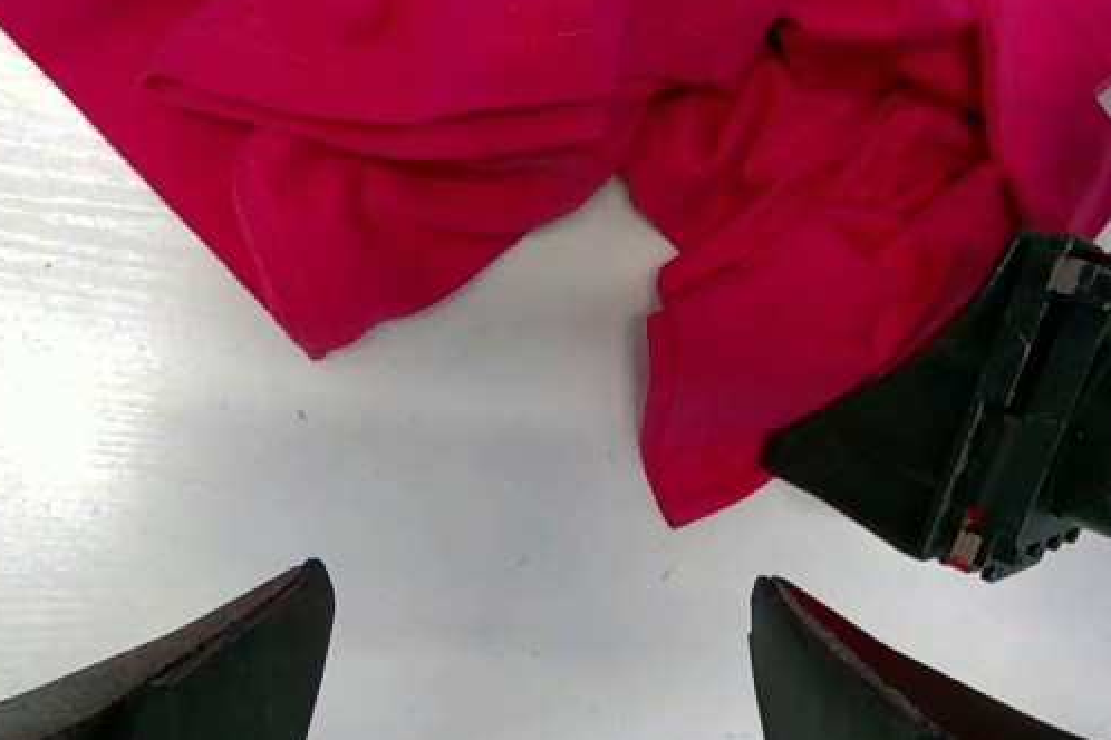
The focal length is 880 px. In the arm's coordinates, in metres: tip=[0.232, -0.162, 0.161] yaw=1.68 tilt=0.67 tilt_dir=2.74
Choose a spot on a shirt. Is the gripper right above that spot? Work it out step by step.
Shirt: at (534, 103)
Spot straight below the gripper: (390, 407)
Error right in the image ≈ 0.030 m
Error up in the image ≈ 0.087 m
Image right, in the arm's axes = (cos(yaw), sin(yaw)) = (cos(1.68), sin(1.68)) = (-0.109, 0.994)
Image up, in the arm's axes = (-sin(yaw), cos(yaw)) = (-0.994, -0.109)
Move = error right * image right + error up * image up = 0.030 * (-0.109, 0.994) + 0.087 * (-0.994, -0.109) = (-0.090, 0.020) m
Target = tip + move = (0.232, -0.162) + (-0.090, 0.020) = (0.142, -0.142) m
Length of the move = sqrt((-0.090)^2 + 0.020^2) = 0.092 m
Lined up (within 0.02 m)? 0.092 >= 0.02, so no
